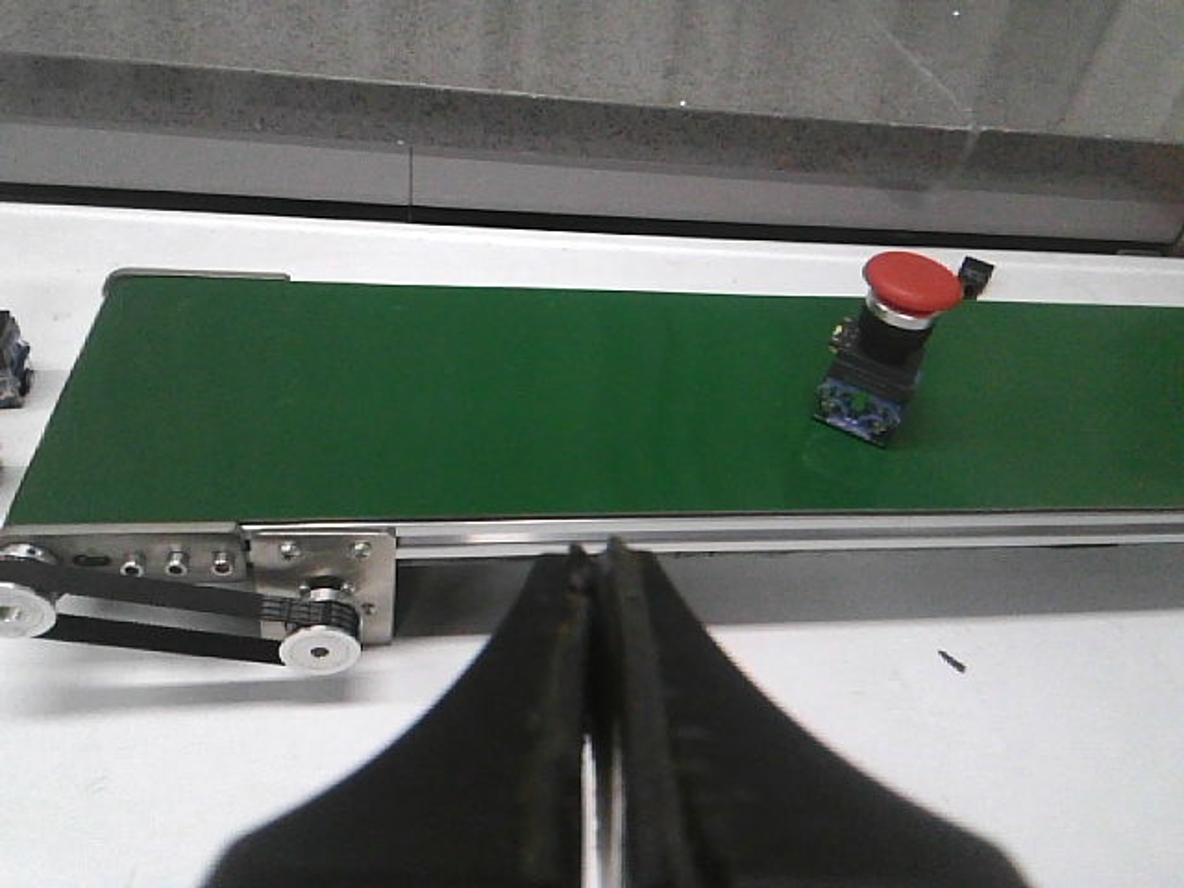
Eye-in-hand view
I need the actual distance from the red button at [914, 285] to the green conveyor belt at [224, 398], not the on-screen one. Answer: 28.4 centimeters
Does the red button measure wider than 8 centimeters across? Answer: Nope
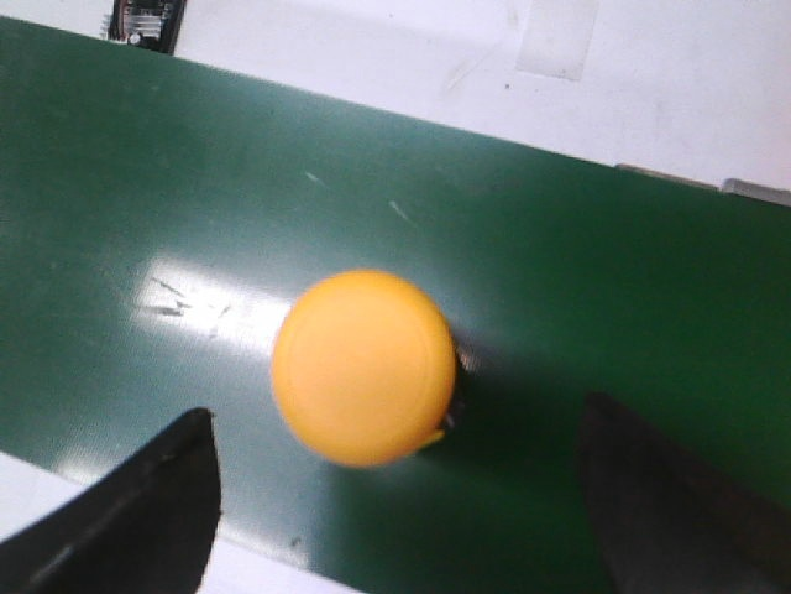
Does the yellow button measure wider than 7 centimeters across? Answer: Nope
